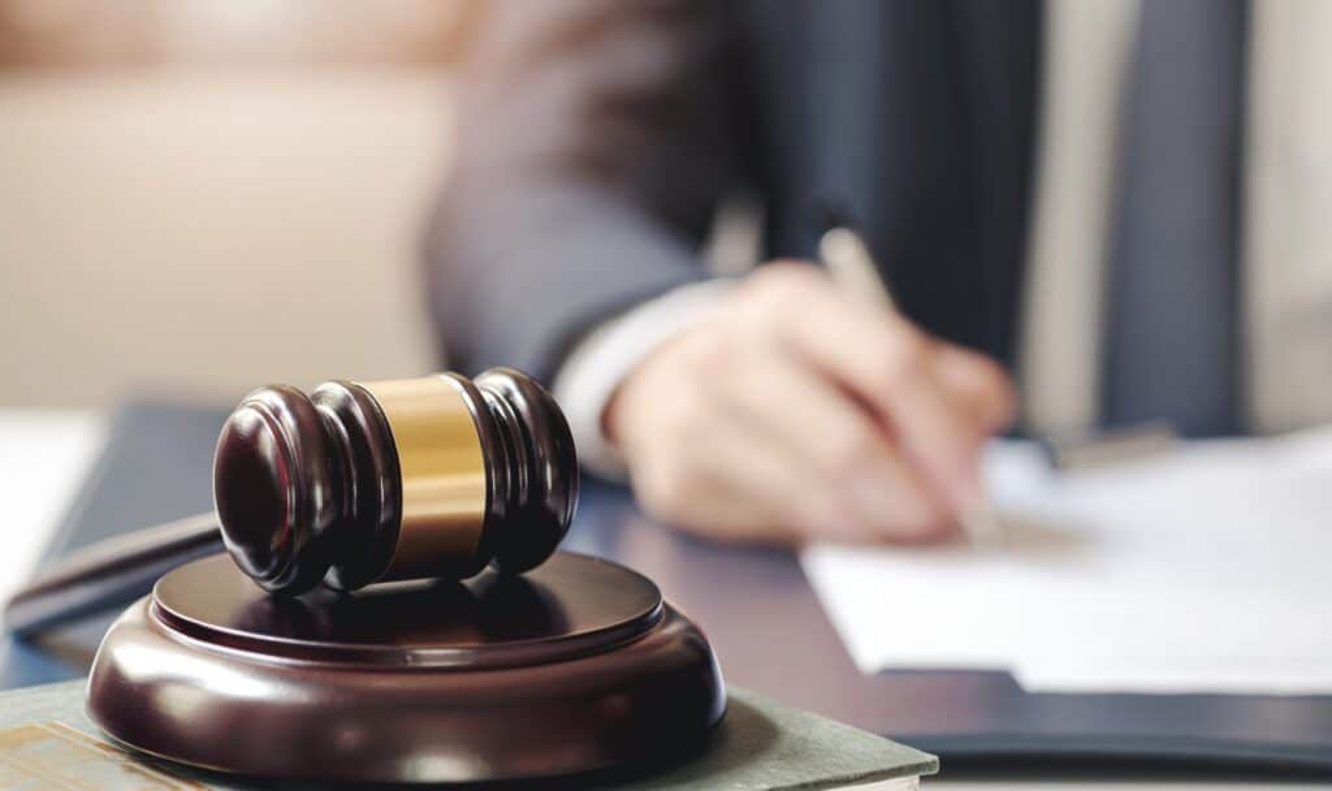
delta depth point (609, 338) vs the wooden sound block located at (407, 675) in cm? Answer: 35.1
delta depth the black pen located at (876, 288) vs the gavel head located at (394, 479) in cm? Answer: 34.0
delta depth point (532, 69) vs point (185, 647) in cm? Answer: 60.4
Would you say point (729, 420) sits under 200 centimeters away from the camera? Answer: Yes
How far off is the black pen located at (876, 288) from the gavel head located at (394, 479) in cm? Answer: 36.2
